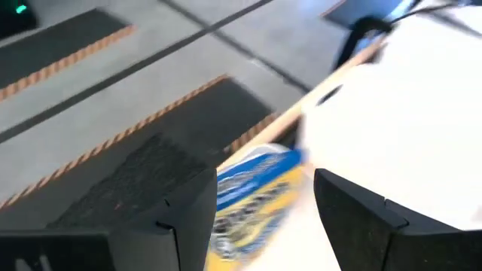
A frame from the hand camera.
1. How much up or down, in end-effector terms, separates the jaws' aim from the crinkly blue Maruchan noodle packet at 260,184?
Down: 4.5 cm.
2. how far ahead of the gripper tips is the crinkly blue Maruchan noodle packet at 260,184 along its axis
7.3 cm.
